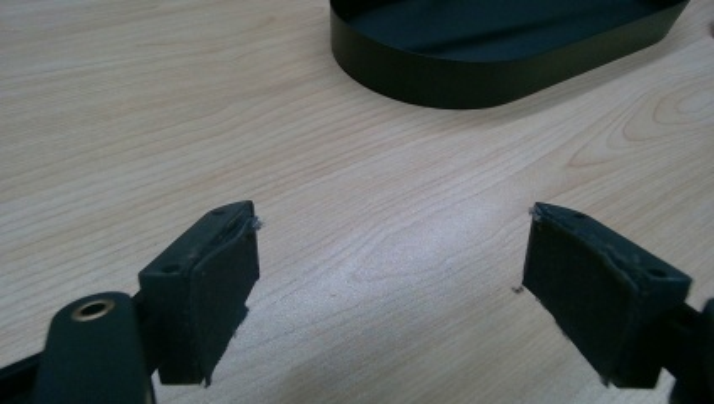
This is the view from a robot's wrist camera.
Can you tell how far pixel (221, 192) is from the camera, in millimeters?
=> 169 mm.
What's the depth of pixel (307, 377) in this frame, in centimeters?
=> 12.1 cm.
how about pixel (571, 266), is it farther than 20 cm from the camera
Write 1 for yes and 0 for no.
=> 0
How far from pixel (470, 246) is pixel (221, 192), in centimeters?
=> 11.5 cm.
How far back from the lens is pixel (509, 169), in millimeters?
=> 186 mm.
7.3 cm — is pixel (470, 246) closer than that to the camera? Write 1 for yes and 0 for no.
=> 0
